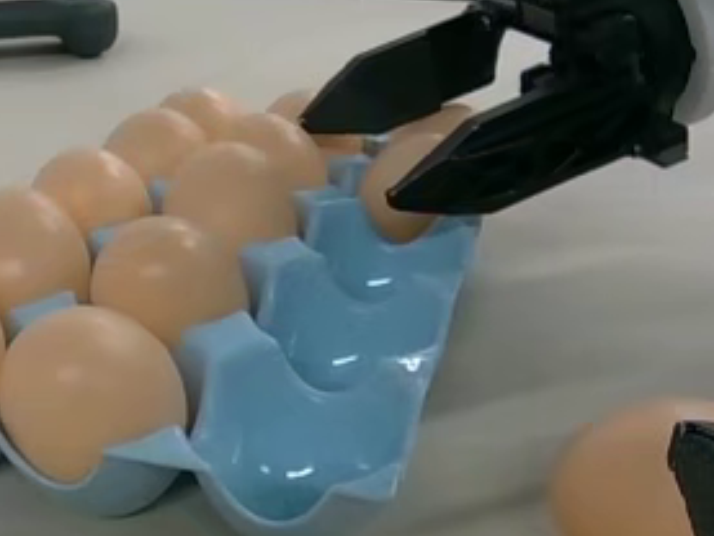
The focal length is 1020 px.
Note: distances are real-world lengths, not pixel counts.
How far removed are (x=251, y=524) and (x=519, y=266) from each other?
185 mm

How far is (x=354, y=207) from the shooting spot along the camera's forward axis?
312 millimetres

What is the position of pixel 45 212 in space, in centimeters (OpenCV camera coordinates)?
(-8.2, -1.5, 26.2)

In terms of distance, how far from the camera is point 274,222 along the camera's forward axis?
0.292m

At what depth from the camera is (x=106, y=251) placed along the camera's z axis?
245mm

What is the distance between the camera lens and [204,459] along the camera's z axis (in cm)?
20.8

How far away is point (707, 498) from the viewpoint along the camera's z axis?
0.306 feet

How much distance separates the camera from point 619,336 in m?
0.311

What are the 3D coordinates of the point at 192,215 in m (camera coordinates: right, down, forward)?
(-0.048, -0.015, 0.290)

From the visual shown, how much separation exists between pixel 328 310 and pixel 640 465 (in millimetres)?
99

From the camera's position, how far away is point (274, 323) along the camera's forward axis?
25.9cm

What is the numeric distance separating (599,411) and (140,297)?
0.406 feet

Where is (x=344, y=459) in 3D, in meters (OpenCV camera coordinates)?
(-0.003, 0.043, 0.225)

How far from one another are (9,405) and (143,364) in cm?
2.9

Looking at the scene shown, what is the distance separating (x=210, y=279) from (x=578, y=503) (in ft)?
0.331

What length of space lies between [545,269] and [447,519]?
0.486ft

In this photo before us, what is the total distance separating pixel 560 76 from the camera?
12.15 inches

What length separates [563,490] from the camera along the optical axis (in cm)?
20.7
